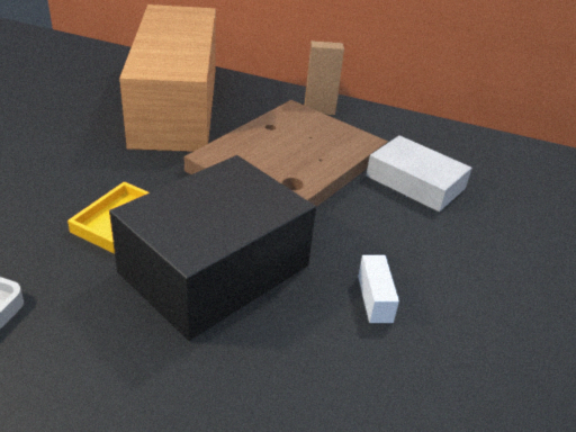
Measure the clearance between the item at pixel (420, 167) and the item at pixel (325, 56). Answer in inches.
4.9
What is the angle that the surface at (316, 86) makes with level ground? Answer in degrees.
90
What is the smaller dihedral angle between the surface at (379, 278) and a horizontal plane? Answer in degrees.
0
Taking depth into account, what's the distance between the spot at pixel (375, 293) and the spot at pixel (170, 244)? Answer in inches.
7.4
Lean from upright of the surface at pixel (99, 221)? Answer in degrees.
90
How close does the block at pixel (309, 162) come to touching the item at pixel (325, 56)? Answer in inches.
0.5
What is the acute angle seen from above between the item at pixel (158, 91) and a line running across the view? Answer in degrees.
87
